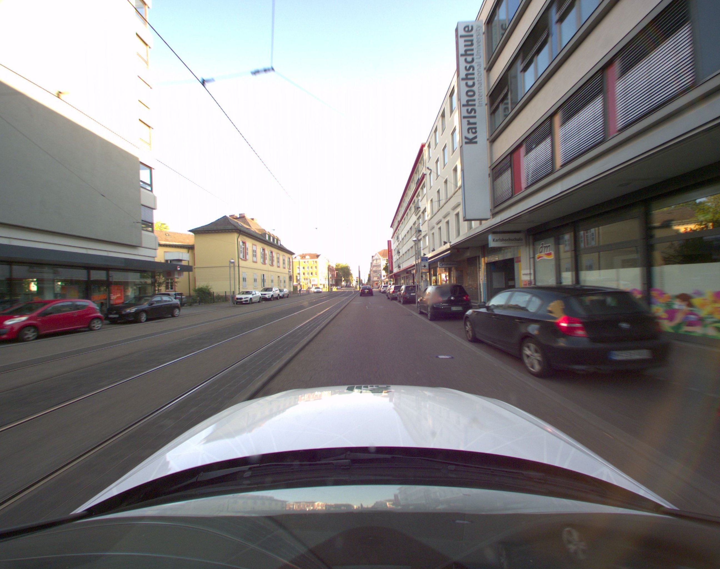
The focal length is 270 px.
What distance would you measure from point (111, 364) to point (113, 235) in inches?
675

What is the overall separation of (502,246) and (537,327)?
7643 millimetres

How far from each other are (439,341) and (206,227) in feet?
116

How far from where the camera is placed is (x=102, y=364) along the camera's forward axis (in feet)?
17.9

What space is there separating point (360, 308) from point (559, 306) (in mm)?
14067

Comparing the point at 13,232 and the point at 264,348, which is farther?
the point at 13,232

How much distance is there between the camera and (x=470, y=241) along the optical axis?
1356cm

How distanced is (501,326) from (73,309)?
53.4 ft

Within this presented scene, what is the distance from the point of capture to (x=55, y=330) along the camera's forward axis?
417 inches

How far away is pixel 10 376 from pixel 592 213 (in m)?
13.6

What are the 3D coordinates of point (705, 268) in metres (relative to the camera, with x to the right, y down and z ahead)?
(6.68, -0.28, 5.29)

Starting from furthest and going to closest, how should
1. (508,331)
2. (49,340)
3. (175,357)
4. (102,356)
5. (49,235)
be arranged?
(49,235) → (49,340) → (102,356) → (175,357) → (508,331)

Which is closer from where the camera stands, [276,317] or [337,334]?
[337,334]

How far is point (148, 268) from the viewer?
18.4 meters

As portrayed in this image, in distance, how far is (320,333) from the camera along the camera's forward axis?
871cm

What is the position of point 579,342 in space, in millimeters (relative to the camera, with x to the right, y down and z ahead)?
(2969, 821, 3731)

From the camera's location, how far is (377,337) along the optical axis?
313 inches

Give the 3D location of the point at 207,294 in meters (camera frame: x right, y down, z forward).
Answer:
(-16.77, 1.21, 28.69)

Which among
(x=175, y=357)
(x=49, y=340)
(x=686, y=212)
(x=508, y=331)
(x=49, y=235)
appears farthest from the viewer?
(x=49, y=235)

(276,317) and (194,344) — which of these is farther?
(276,317)

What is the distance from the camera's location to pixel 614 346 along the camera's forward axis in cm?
362

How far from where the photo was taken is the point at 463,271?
1812 cm

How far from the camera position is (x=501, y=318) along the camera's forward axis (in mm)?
5243
